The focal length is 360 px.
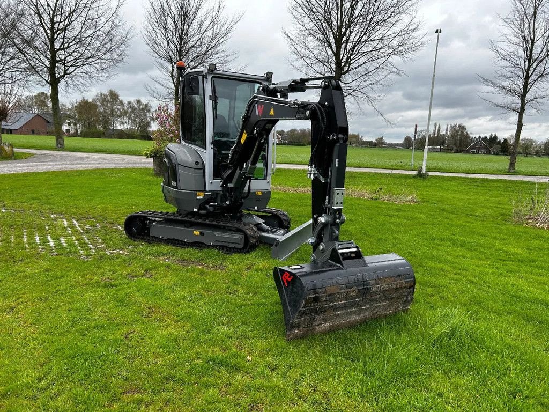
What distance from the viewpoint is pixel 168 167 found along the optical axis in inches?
269

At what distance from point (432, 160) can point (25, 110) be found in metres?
73.7

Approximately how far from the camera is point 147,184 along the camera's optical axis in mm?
14211

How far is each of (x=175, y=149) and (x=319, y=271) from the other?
4.12 m

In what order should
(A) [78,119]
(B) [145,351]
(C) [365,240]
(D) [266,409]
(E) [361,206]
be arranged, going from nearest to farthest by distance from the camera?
(D) [266,409], (B) [145,351], (C) [365,240], (E) [361,206], (A) [78,119]

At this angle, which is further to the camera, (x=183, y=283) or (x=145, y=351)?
(x=183, y=283)

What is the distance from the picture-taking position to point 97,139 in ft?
192

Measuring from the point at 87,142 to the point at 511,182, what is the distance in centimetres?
4799

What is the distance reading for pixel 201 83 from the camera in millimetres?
6039

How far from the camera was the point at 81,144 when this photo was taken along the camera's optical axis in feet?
138

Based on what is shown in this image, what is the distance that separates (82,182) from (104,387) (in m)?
13.1

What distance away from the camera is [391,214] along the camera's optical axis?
10.1 m

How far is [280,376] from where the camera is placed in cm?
305

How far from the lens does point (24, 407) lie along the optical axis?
2.64m

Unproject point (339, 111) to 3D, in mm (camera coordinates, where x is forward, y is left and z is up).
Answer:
(3787, -686, 997)

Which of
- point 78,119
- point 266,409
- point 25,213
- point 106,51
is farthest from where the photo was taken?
point 78,119

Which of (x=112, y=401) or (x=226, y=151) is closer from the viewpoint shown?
(x=112, y=401)

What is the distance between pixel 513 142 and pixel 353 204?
63.9 ft

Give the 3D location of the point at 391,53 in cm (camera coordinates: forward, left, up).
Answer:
(1639, -532, 696)

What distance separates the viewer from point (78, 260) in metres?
5.74

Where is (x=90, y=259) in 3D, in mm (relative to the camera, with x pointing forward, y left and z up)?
(5812, 2979, -872)

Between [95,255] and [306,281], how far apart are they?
13.9 feet

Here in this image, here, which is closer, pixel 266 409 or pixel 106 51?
pixel 266 409
